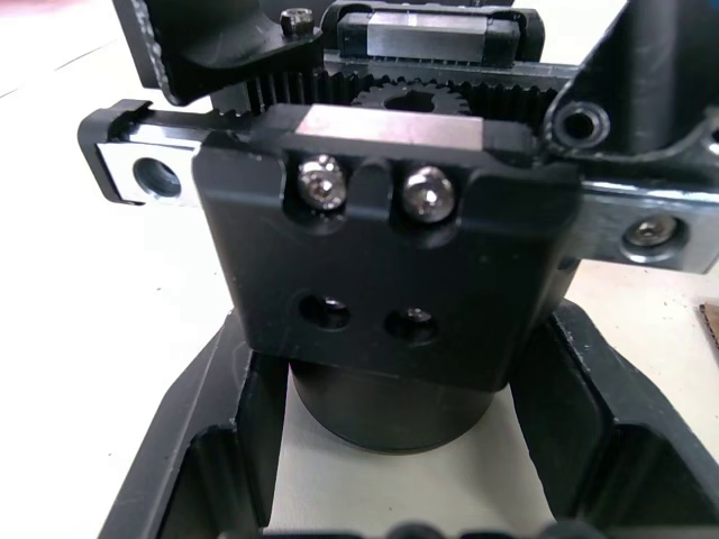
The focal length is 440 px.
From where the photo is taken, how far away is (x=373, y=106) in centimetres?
6.1

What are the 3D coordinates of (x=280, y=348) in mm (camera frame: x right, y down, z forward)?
(-12, 12, 65)

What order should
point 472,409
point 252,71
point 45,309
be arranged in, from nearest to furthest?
point 252,71 → point 472,409 → point 45,309

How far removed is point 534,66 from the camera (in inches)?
2.73

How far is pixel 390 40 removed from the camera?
0.07 metres

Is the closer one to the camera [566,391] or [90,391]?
[566,391]

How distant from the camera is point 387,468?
0.09m

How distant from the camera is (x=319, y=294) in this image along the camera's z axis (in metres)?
0.06

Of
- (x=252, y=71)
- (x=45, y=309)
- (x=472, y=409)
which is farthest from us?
(x=45, y=309)

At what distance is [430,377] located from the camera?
63mm

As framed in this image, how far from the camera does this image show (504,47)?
0.222 feet

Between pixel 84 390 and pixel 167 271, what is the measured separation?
0.122 feet

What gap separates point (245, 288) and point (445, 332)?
1.07 inches

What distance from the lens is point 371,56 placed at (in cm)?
7.2

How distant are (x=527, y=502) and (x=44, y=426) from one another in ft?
0.33

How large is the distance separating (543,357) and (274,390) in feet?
0.14

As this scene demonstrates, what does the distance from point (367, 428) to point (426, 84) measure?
0.197ft

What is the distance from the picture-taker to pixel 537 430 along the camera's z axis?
0.07m

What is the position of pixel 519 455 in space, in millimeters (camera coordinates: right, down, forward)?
(32, 38, 88)

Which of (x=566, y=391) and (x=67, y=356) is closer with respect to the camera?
(x=566, y=391)

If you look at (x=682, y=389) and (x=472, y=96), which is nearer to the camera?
(x=472, y=96)

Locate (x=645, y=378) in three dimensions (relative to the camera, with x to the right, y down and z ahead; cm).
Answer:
(4.1, 1.6, 6.2)
